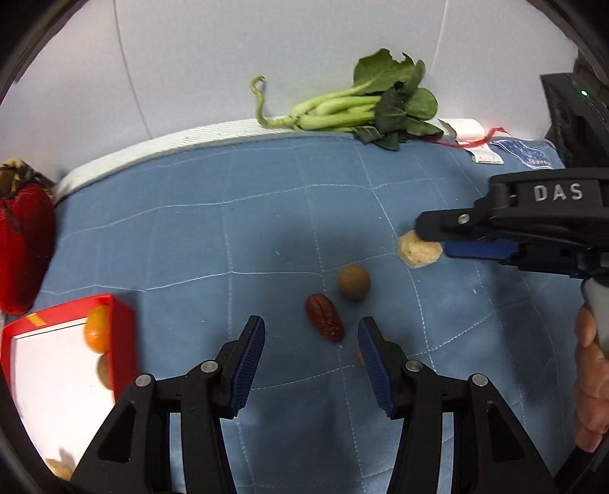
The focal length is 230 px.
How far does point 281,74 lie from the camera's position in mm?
209

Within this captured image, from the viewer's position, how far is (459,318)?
141mm

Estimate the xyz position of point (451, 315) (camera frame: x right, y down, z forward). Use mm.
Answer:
(102, 40, 143)

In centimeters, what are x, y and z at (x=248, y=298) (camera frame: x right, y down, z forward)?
(-4.0, 2.5, 14.5)

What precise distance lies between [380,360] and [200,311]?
0.114 meters

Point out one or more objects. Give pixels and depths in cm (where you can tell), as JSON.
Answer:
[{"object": "red-rimmed white tray", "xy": [120, 327], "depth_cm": 11.1}, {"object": "dark red date", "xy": [324, 317], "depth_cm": 13.3}, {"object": "round brown fruit", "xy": [354, 282], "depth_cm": 13.9}, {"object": "orange", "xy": [96, 329]}, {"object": "red cloth bag", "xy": [23, 243]}]

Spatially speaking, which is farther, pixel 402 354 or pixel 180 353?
pixel 180 353

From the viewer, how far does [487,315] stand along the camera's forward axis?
0.140 m

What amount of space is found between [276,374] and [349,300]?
0.066m

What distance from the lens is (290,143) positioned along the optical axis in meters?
0.226

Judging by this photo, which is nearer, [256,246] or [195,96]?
[256,246]

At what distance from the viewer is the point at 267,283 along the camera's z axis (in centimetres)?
15.1

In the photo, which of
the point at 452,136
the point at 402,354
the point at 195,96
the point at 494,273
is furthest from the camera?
the point at 452,136

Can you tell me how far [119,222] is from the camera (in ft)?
0.550

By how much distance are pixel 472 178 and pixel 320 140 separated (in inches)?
7.19

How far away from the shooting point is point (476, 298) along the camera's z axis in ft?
0.484

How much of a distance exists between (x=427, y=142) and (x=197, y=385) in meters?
0.321

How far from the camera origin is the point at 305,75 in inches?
8.46
